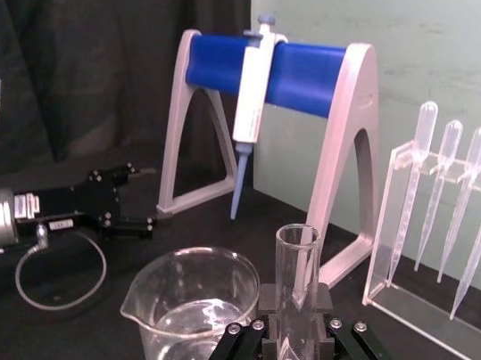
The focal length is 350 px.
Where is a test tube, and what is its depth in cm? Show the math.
Pixel: (300, 257)
Opposite edges: (276, 295), (316, 295)
Apparent span = 316 - 276 = 40 px
Actual span: about 1.6 cm
Distance = focal length * actual span / apparent span = 350 * 1.6 / 40 = 14.0 cm
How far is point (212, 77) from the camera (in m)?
0.474
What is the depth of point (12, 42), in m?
0.622
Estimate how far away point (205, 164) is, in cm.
100.7
